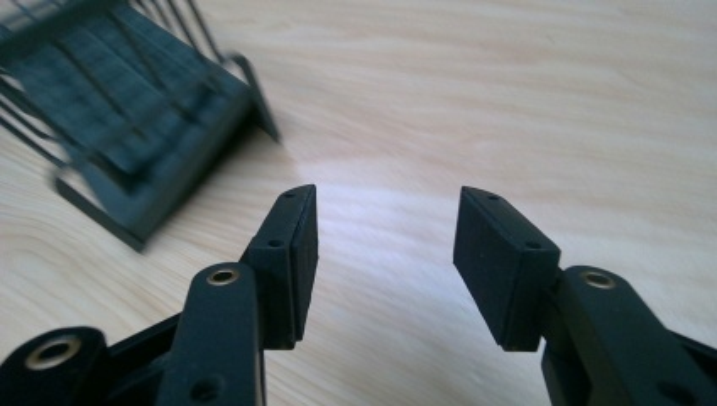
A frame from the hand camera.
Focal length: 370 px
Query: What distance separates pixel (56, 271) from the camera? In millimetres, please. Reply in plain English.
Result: Roughly 182 mm.
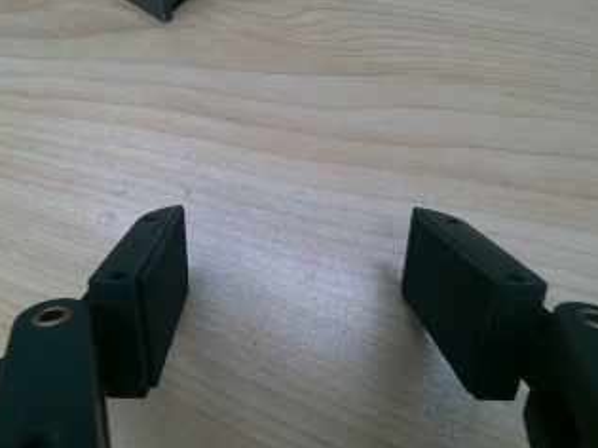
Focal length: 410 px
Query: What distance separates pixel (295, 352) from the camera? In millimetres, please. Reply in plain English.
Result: Roughly 98 mm.
